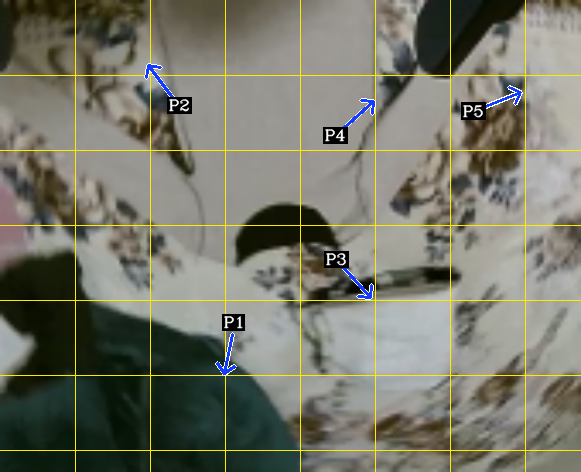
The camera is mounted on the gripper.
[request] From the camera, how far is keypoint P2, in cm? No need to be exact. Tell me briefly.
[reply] 50 centimetres or so.
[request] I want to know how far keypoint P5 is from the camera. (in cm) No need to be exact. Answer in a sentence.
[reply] The camera is 59 centimetres from keypoint P5.
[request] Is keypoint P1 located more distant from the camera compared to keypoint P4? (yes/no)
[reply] yes
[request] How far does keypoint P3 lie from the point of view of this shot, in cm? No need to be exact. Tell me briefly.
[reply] Looks like 74 centimetres.
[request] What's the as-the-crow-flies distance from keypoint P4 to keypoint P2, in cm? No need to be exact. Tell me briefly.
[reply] Looks like 27 centimetres.
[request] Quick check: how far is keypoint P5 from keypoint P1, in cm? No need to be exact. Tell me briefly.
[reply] About 63 centimetres apart.
